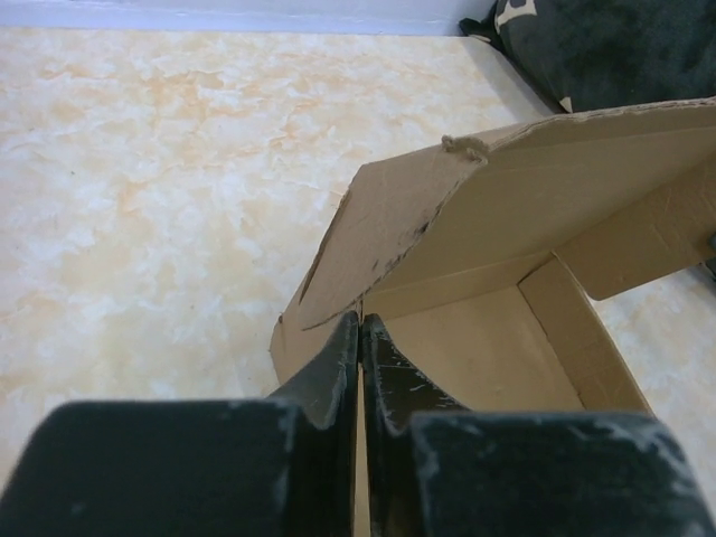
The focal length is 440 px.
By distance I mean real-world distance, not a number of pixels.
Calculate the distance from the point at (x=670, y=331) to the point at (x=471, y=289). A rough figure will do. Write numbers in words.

Ten inches

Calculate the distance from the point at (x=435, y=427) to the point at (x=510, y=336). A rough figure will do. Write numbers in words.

Sixteen inches

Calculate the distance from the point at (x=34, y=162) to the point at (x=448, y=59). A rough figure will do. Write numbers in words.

Twenty inches

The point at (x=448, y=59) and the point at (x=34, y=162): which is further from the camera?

The point at (x=448, y=59)

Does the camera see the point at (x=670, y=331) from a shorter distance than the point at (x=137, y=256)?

No

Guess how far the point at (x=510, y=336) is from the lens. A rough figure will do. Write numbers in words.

Sixteen inches

